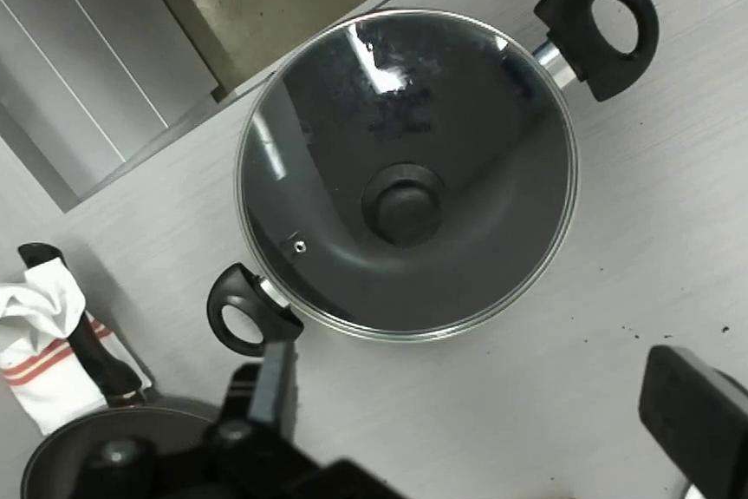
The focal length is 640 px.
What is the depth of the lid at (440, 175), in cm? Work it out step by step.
True size: about 24.6 cm
Edge pixels: (236, 175), (578, 175)
Apparent size = 578 - 236 = 342 px
Depth = focal length * true size / apparent size = 640 * 24.6 / 342 = 46.0 cm
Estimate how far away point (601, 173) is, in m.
0.56
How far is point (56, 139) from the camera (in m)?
0.70
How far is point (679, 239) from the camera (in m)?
0.58
